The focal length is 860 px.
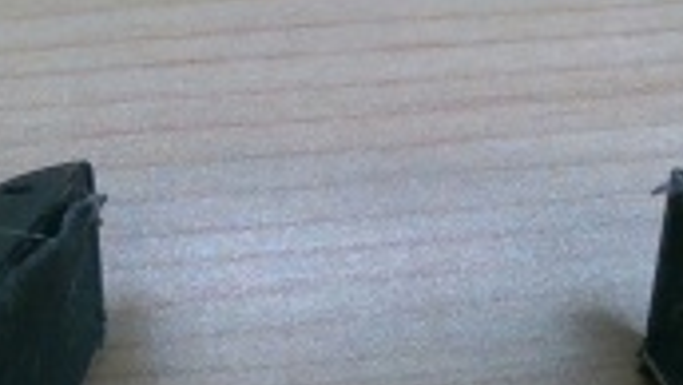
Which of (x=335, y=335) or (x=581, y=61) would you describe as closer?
(x=335, y=335)

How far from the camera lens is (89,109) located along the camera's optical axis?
4.68 inches

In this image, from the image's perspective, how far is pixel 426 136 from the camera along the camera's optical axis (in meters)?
0.119

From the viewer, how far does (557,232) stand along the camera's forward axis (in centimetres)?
11.4

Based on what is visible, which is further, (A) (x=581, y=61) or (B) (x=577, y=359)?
(A) (x=581, y=61)

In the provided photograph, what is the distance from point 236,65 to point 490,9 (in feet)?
0.130

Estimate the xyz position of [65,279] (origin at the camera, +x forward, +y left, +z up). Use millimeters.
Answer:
(78, 25, -8)

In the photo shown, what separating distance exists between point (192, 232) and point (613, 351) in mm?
54

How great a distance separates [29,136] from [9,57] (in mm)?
15

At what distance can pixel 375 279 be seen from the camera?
0.357 feet

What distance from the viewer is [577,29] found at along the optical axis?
0.427 feet

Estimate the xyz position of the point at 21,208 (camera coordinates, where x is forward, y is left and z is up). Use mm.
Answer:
(79, 30, -1)

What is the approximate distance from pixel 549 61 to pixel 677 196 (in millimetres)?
44

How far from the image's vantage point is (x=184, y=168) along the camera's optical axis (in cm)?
11.5

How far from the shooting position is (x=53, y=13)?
0.126m

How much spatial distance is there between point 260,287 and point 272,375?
0.037 ft

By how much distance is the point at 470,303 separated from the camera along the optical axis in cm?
10.8

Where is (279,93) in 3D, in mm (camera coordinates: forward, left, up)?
(121, 9, 14)

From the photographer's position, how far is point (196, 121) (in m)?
0.119
